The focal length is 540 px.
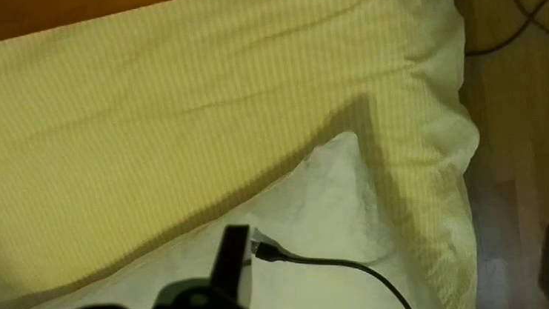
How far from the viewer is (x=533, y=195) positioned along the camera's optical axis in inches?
59.91

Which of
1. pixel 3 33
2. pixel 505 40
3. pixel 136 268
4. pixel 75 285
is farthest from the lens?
pixel 505 40

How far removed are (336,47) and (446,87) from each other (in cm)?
18.6

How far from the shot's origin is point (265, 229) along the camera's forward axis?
51.6cm

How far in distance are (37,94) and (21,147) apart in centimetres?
7.7

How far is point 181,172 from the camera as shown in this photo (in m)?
0.637

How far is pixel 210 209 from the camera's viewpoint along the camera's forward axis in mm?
656

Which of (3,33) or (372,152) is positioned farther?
(372,152)

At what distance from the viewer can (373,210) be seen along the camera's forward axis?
505 mm

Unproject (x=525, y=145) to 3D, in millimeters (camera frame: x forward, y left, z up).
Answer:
(1447, -681, 24)

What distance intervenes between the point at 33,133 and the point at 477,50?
42.42 inches

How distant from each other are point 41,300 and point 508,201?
126.6 centimetres

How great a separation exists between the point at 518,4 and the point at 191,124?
1.004 metres

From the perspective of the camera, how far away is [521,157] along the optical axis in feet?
4.807

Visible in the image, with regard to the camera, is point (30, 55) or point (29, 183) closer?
point (30, 55)

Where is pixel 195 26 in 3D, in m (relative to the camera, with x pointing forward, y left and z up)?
(0.557, 0.079, 0.129)

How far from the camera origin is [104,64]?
0.583 meters

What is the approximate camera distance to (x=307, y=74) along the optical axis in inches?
22.22

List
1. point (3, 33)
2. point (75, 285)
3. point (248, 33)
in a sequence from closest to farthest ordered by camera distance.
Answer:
point (3, 33)
point (248, 33)
point (75, 285)

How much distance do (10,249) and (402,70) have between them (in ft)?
1.790

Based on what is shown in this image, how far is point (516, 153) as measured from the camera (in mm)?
1462

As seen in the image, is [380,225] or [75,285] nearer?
[380,225]

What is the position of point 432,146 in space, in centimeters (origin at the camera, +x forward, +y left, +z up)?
(62.7, -18.4, 0.9)
